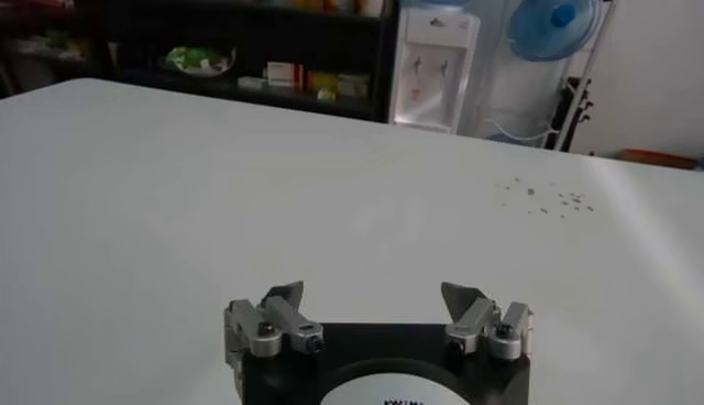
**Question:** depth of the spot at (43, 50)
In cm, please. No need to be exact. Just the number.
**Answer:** 206

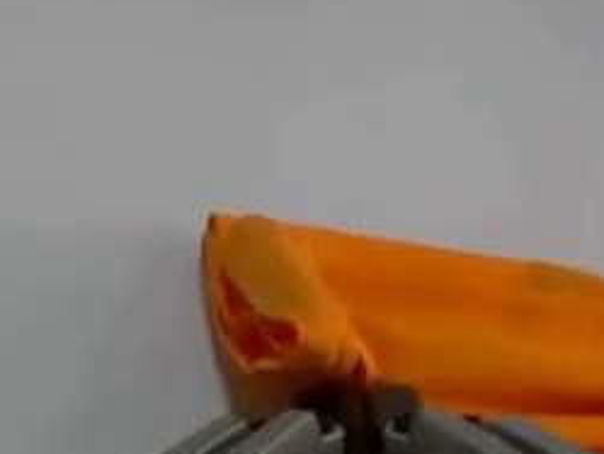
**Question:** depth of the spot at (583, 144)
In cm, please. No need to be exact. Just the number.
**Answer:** 40

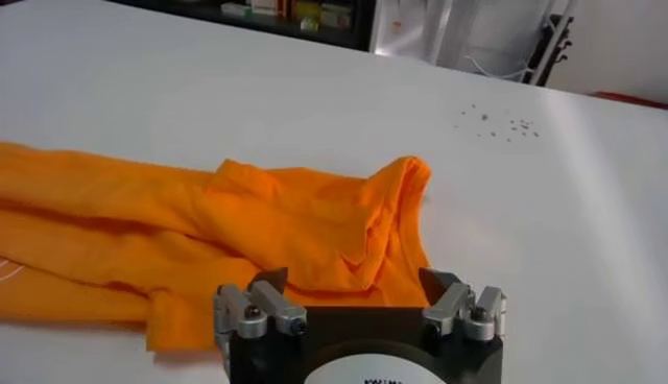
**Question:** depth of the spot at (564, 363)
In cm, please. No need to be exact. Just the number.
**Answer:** 24

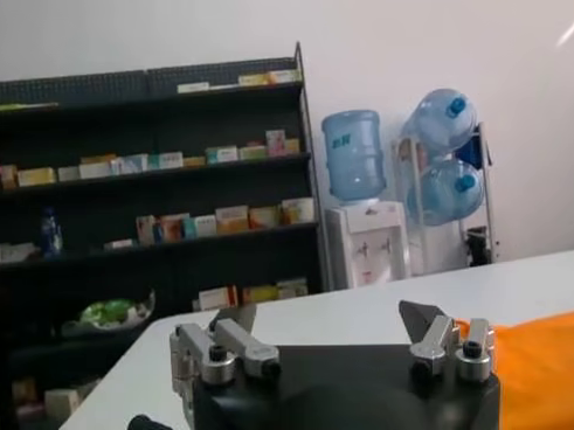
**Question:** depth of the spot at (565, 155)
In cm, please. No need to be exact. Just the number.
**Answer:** 209

